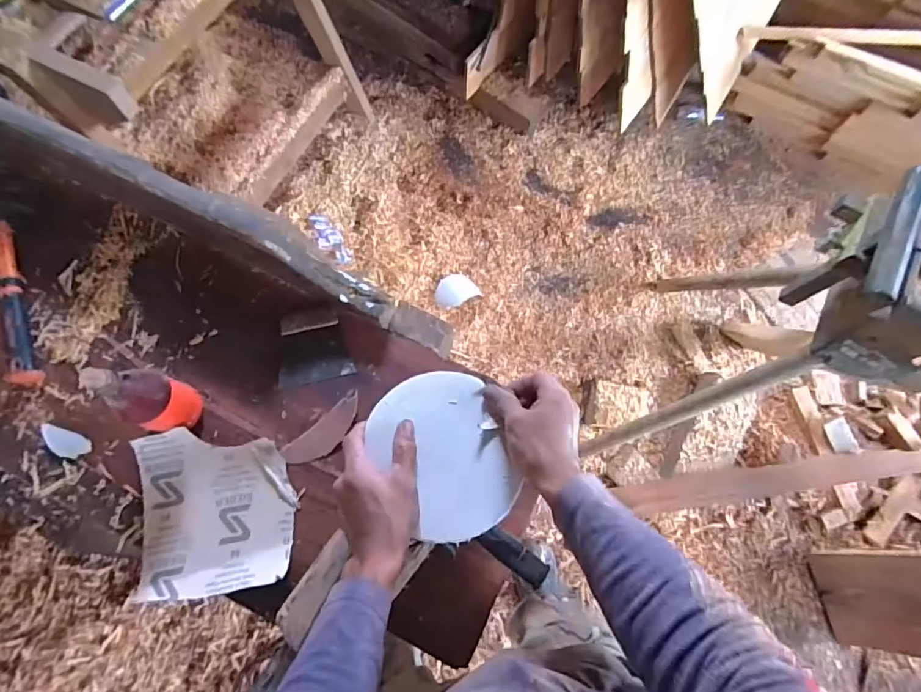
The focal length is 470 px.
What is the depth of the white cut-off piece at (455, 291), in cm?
156.0
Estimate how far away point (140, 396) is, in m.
0.556
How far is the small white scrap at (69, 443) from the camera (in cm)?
64.6
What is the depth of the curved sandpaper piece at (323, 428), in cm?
66.3
